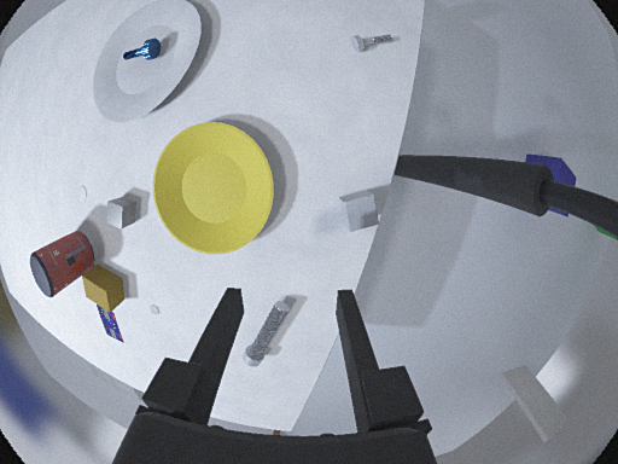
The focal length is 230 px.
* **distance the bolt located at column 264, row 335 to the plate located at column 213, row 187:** 20 centimeters
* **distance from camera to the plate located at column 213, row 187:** 24 centimeters
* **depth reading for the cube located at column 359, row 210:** 22 centimeters
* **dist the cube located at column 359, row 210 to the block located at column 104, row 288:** 37 centimeters
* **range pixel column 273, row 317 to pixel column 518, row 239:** 155 centimeters
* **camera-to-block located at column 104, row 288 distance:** 24 centimeters
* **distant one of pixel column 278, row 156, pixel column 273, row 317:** Pixel column 273, row 317
